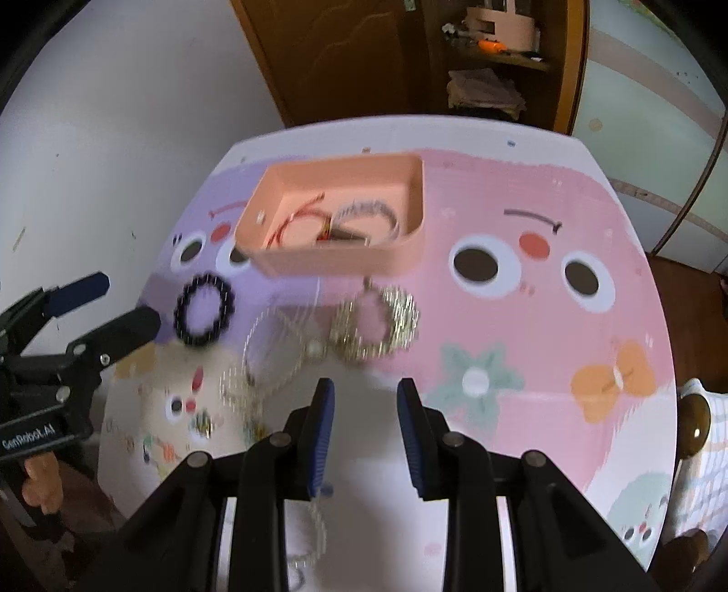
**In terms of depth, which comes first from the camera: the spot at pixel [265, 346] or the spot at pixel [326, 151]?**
spot at pixel [265, 346]

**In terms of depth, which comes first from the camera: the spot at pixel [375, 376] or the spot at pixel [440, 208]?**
spot at pixel [375, 376]

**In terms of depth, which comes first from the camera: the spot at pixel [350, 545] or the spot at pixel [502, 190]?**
spot at pixel [350, 545]

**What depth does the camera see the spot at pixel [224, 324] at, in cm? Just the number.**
24.3

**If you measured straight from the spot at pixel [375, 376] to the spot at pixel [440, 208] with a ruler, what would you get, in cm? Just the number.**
18.3

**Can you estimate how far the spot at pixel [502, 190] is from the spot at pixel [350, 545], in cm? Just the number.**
37.0

